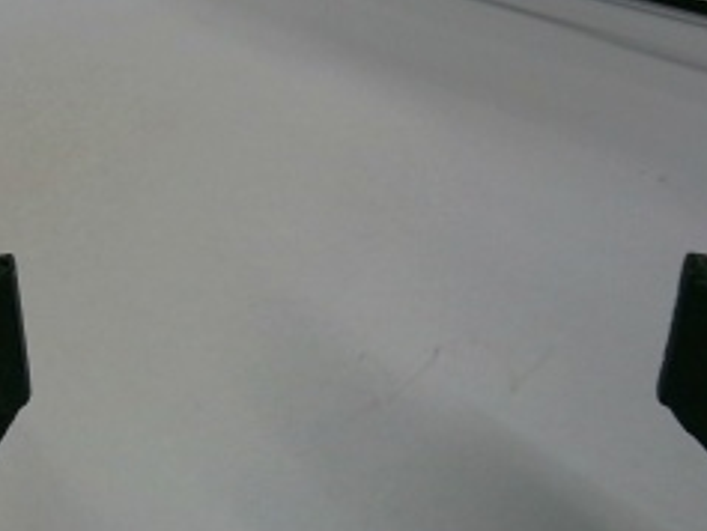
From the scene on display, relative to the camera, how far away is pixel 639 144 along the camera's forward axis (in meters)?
0.19

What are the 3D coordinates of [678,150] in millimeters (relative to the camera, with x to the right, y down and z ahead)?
(89, -32, 187)

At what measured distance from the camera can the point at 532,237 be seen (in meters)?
0.17

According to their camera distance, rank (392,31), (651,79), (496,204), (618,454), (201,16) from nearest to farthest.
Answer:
(618,454), (496,204), (651,79), (392,31), (201,16)

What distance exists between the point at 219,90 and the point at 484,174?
0.337ft

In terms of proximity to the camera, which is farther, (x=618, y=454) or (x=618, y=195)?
(x=618, y=195)

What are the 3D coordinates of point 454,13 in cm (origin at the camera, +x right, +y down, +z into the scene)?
(3.8, -9.5, 24.3)

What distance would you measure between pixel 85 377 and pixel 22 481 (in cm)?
2.8

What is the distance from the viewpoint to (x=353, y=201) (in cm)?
19.0

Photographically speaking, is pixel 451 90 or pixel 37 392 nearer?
pixel 37 392

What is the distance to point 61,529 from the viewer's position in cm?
13.9

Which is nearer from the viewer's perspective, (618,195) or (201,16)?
(618,195)

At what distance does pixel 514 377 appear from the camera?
0.15 m

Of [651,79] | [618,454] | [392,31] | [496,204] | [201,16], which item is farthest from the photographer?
[201,16]

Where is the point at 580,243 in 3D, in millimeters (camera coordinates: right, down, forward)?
(57, -6, 172)

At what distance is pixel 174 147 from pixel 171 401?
0.10 meters

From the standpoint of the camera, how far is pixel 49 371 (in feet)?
0.54

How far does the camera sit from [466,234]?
0.583ft

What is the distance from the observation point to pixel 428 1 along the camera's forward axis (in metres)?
0.25

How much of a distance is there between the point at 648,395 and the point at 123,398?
12.0 cm

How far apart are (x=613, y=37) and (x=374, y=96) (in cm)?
8.1

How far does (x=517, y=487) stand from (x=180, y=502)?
7.1 centimetres

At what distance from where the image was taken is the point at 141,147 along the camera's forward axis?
0.711 ft
